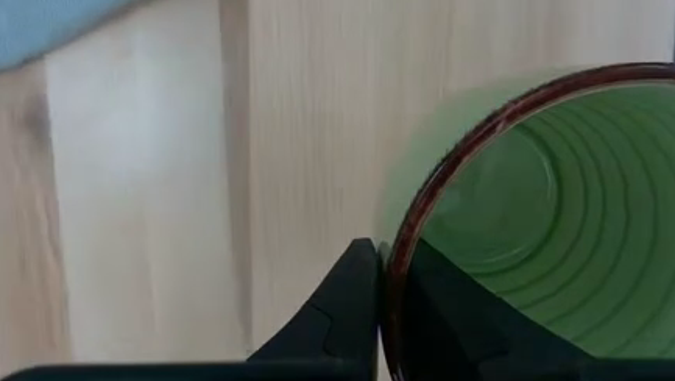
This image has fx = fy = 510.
Q: the green mug at (614, 231) further than 6 centimetres from cam
Yes or no?
A: yes
Q: i need the depth for point (393, 135)
Don't use digits.
A: twenty-three centimetres
Q: Is point (420, 380) nearer the camera than point (229, 103), or is it the reverse?
A: point (420, 380)
Q: dist the green mug at (614, 231) to point (0, 224)? Don't use digits.
A: twenty-eight centimetres
Q: What's the camera's distance to point (0, 224)? Don't use digits.
A: twenty-six centimetres
Q: How far is point (61, 331) from point (229, 103)? Don't use digits.
A: fifteen centimetres
Q: What distance separates point (61, 331) from the camera? Don't use digits.
A: twenty-seven centimetres
